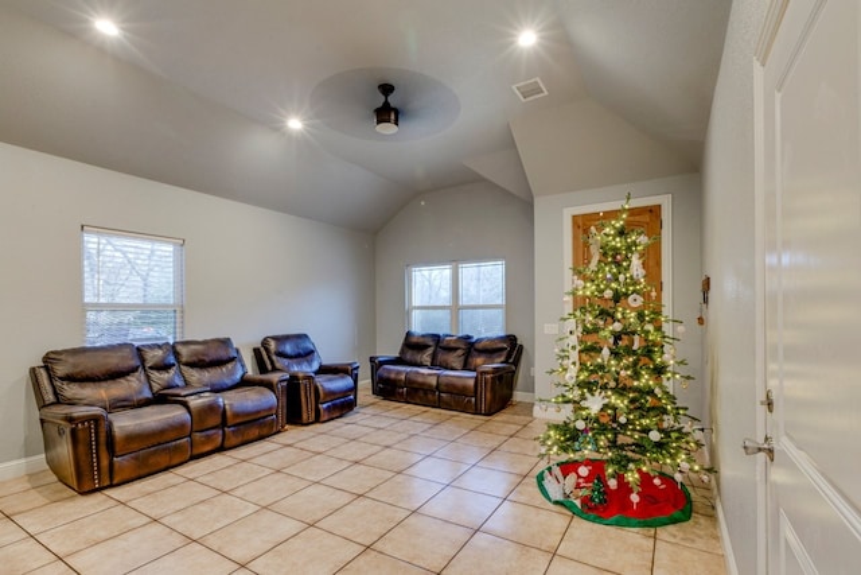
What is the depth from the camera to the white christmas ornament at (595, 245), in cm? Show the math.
Opposite edges: (593, 226), (594, 269)
Actual size across the view: about 30.2 cm
Apparent size = sqrt((594 - 593)^2 + (269 - 226)^2) = 43 px
Focal length: about 420 px
Distance from the camera = focal length * actual size / apparent size = 420 * 30.2 / 43 = 295.0 cm
